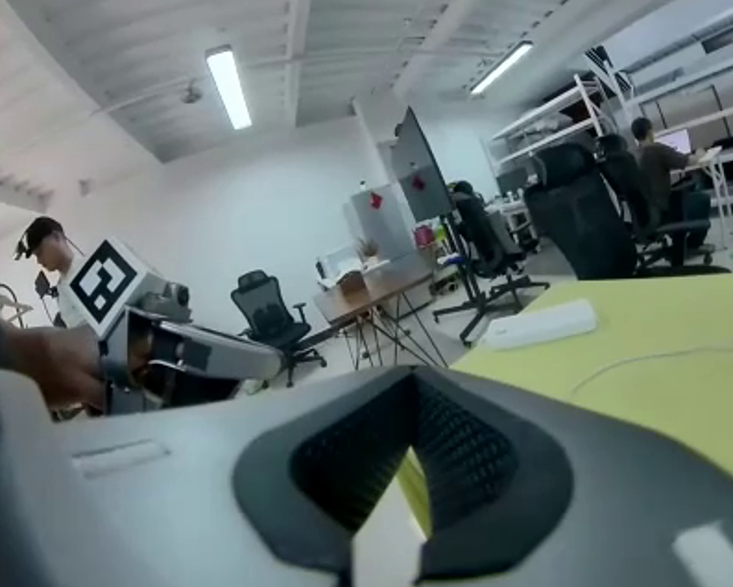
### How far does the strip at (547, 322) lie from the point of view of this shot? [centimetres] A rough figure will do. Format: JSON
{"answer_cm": 48}

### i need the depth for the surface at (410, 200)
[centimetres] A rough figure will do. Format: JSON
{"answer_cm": 244}

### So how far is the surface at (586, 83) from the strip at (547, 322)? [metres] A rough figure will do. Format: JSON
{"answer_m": 3.67}

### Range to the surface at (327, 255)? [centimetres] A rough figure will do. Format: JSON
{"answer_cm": 254}

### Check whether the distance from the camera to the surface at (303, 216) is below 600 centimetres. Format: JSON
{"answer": true}

